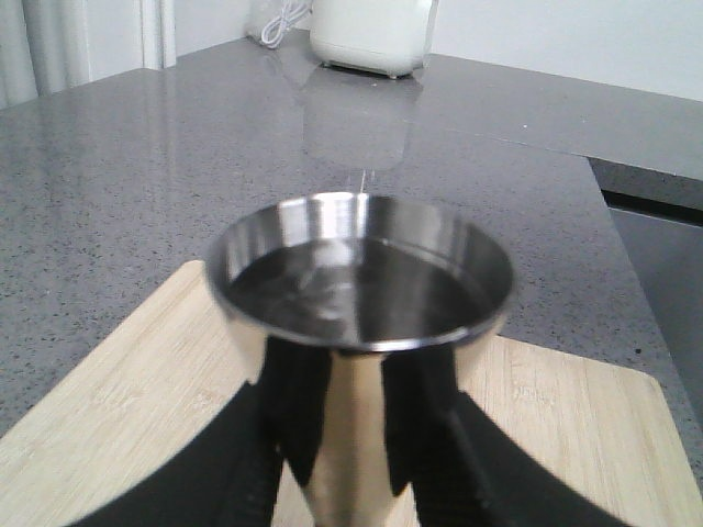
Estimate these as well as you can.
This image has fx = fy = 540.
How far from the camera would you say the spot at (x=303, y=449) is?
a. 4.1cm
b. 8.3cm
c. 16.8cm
b
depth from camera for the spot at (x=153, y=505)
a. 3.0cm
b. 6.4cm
b
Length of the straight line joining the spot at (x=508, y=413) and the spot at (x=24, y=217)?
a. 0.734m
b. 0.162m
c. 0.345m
c
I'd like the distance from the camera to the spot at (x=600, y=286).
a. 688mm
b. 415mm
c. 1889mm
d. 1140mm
b
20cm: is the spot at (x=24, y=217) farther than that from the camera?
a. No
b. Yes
b
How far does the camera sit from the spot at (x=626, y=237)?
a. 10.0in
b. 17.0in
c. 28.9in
c
